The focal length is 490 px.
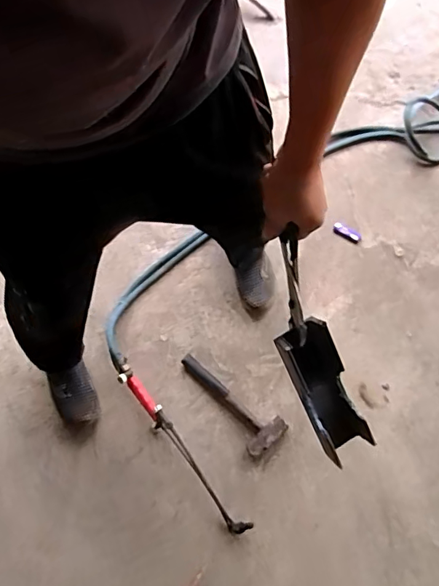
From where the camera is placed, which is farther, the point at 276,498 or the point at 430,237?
the point at 430,237

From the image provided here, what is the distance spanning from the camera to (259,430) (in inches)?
47.62

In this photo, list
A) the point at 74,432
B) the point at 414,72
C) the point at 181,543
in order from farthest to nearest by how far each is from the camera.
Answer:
the point at 414,72
the point at 74,432
the point at 181,543

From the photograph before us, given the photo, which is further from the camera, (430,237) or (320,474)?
(430,237)

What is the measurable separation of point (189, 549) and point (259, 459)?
9.79 inches

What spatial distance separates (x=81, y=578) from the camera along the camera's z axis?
3.642ft

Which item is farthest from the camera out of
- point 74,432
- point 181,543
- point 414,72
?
point 414,72

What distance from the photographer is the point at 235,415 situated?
4.039 ft

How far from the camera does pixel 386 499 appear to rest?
117.8 centimetres

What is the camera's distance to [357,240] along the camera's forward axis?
1368 mm

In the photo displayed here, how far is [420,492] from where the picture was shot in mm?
1177

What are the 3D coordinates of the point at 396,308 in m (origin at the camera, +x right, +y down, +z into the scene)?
(0.482, 0.042, 1.313)

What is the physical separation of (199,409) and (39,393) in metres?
0.418

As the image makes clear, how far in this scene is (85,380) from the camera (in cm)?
126.8

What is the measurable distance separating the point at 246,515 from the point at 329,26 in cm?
105.3

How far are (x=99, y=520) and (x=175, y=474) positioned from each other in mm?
194

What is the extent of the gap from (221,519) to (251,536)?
0.263 ft

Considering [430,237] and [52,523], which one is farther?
[430,237]

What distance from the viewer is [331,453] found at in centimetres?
67.1

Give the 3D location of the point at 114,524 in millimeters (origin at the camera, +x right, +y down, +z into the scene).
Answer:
(-238, 525, 1155)

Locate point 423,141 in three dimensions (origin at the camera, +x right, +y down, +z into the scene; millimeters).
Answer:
(601, -444, 1386)

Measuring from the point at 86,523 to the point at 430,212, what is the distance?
1.207 meters

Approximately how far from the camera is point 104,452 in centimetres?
123.9
